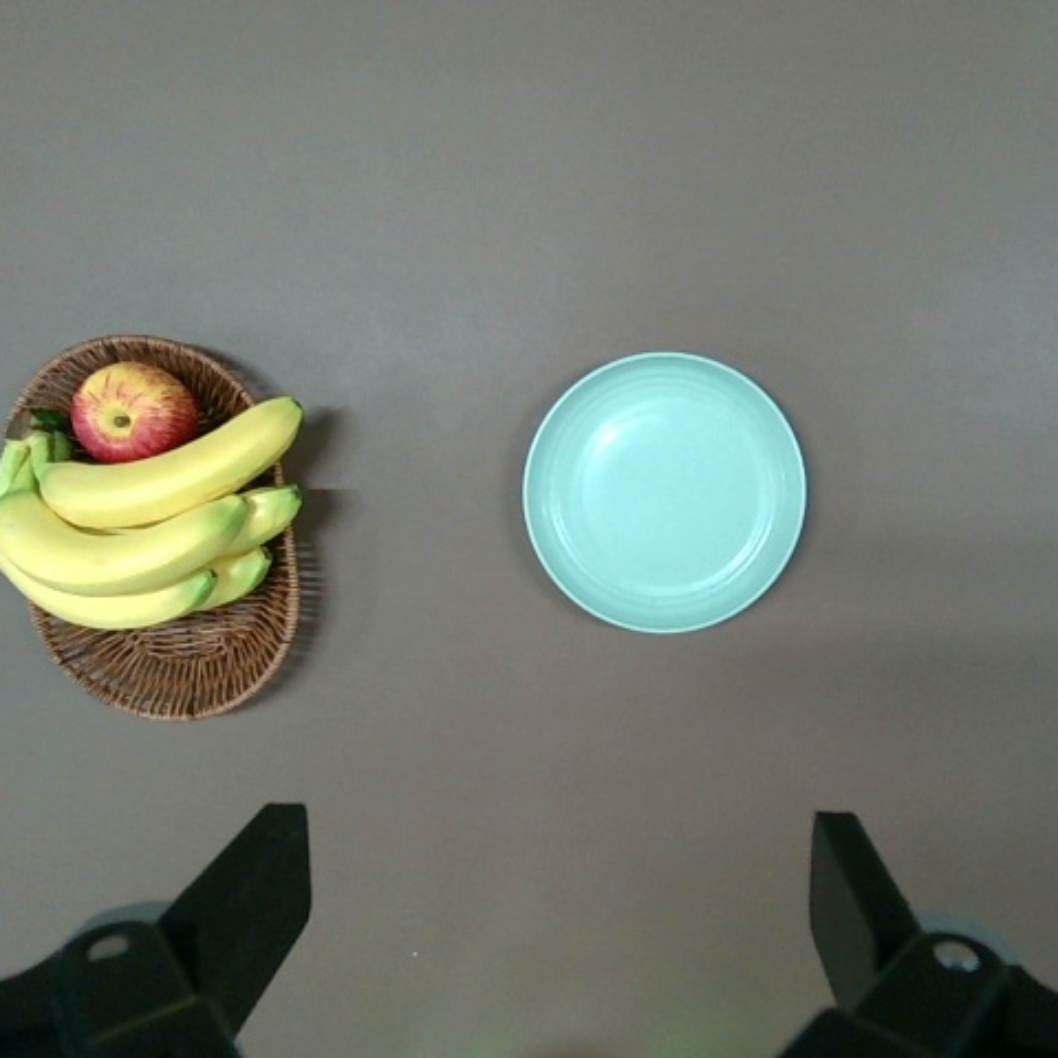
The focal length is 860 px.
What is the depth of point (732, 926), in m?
0.672
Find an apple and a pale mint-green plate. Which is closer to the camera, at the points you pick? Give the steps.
Apple: at (131, 413), depth: about 55.9 cm
Pale mint-green plate: at (664, 468), depth: about 62.0 cm
Compare the depths: 55.9 < 62.0
Answer: apple
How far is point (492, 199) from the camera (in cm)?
60.2
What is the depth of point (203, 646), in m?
0.646
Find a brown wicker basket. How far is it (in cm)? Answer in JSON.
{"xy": [203, 662], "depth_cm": 64.6}
